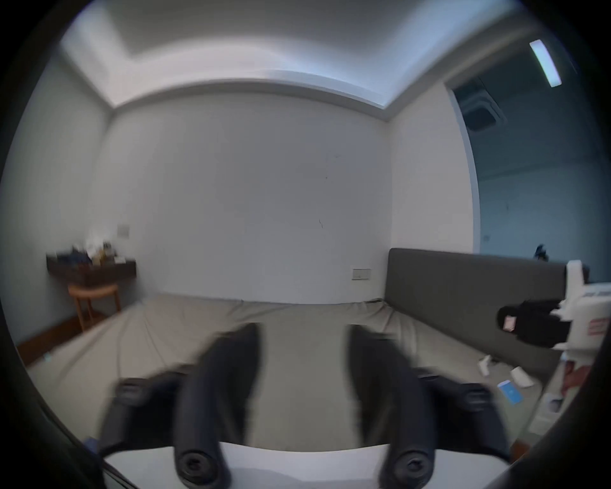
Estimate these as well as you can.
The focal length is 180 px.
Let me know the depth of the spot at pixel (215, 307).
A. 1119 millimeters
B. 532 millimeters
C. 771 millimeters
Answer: A.
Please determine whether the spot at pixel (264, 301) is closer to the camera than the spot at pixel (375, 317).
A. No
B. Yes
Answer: A.
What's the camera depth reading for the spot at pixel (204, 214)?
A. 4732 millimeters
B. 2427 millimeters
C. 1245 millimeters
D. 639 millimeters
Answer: C.
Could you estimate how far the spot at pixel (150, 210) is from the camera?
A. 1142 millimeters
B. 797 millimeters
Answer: A.
